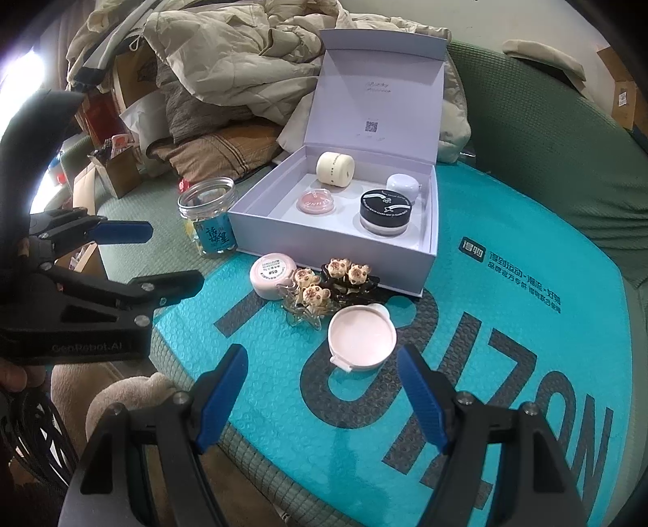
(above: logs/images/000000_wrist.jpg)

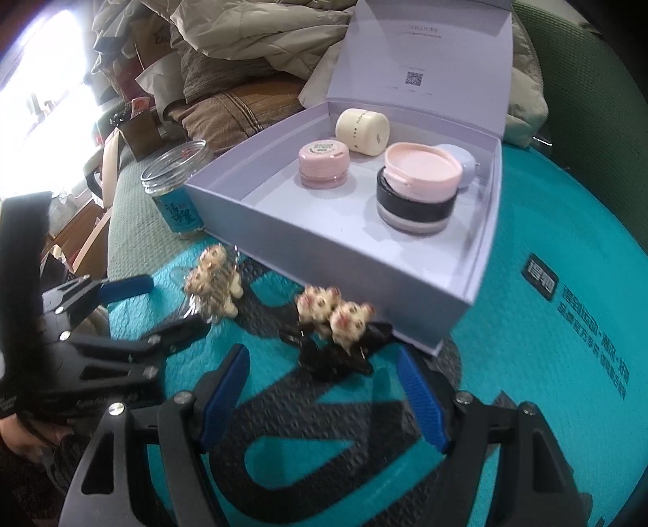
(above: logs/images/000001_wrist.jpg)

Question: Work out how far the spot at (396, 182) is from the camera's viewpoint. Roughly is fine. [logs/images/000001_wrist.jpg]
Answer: ~151 mm.

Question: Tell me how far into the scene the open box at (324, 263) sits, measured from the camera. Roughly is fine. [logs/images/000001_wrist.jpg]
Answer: ~131 mm.

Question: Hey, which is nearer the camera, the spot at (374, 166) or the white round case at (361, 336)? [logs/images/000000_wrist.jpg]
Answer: The white round case at (361, 336).

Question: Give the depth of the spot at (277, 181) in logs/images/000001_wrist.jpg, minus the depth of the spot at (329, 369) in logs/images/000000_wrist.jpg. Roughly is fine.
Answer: 43 mm.

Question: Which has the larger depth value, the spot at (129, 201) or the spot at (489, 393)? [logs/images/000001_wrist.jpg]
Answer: The spot at (129, 201).

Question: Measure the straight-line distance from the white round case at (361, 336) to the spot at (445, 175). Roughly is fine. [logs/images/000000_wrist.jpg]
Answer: ~392 mm.

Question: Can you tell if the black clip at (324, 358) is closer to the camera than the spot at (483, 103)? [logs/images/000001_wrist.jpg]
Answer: Yes.

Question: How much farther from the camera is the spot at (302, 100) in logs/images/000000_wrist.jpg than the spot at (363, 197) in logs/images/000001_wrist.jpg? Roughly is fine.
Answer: 157 mm.

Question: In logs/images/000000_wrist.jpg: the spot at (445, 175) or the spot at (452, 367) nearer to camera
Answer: The spot at (452, 367).

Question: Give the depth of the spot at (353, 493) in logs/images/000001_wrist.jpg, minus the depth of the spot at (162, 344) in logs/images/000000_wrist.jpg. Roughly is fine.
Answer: -118 mm.

